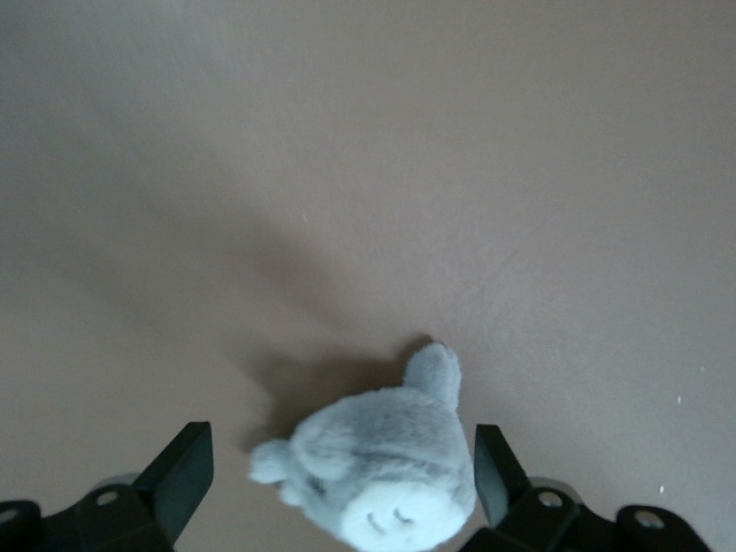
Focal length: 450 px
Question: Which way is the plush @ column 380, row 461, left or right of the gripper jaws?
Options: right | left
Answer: right

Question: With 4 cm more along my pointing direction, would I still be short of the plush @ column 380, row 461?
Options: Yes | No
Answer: No

